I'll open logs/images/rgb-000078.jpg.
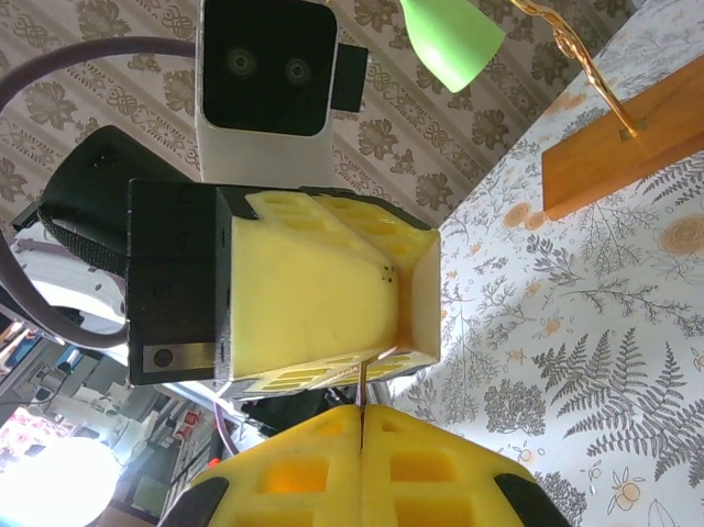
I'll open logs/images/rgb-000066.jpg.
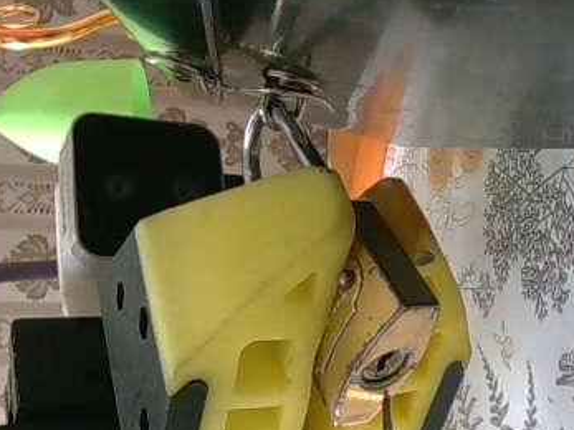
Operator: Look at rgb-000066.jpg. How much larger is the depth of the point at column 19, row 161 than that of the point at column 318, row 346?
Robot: 23.9 inches
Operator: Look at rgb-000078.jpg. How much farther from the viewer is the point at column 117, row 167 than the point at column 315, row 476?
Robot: 4.7 inches
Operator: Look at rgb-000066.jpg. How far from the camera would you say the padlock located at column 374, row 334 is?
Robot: 3.8 inches
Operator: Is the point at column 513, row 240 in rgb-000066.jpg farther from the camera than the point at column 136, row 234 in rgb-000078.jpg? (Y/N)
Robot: Y
